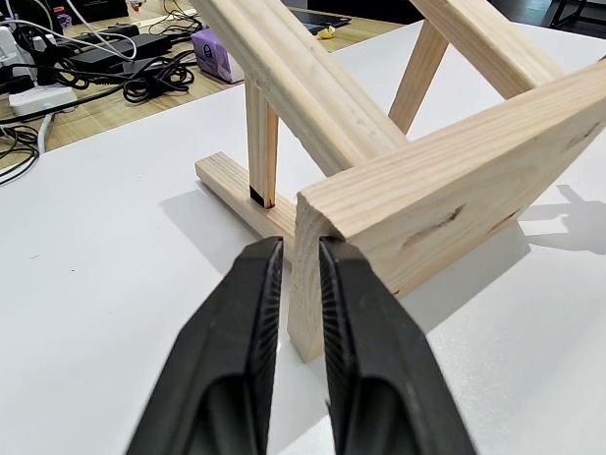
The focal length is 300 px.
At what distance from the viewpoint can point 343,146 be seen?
0.408 feet

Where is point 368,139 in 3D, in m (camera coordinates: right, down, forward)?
(0.028, -0.038, 0.129)

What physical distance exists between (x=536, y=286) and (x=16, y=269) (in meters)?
0.427

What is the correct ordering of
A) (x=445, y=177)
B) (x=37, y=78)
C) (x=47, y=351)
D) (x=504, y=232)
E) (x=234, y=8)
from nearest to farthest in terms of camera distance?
(x=445, y=177), (x=234, y=8), (x=47, y=351), (x=504, y=232), (x=37, y=78)

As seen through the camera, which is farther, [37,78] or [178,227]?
[37,78]

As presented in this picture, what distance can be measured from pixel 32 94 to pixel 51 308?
0.441 m

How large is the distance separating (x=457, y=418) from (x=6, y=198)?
0.443 metres

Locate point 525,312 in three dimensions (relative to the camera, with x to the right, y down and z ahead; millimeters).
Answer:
(164, 63, 217)

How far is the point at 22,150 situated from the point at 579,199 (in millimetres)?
663

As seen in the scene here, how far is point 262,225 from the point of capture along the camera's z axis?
0.816 ft

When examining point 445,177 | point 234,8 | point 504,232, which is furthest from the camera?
point 504,232

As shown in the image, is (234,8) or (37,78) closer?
(234,8)

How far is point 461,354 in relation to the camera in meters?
0.195

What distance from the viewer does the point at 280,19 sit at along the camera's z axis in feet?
0.512

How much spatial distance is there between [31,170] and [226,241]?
0.278m

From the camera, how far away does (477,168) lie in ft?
0.366

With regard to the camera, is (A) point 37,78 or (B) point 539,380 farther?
(A) point 37,78

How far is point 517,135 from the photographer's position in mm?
124

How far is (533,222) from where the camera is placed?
28.5cm

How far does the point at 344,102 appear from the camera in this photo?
0.449 feet

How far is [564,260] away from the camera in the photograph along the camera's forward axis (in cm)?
25.2

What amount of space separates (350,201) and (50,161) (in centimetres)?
42.8

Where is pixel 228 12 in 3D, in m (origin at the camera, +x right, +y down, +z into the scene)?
(-0.038, -0.108, 0.154)
